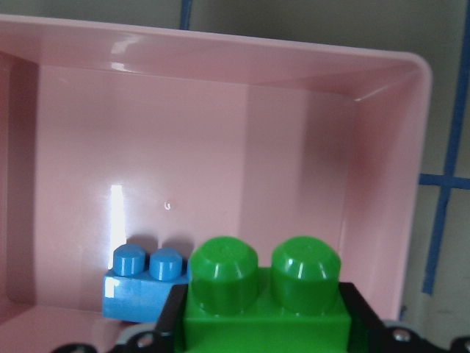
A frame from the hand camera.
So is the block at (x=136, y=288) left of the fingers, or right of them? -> Left, that's it.
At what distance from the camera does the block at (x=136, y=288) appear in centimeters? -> 28.1 cm.
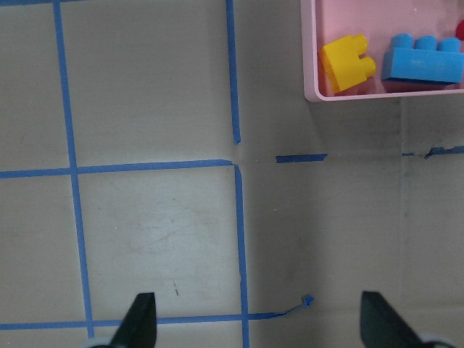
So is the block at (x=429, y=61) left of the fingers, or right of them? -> Right, that's it.
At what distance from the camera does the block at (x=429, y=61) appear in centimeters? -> 43.5 cm.
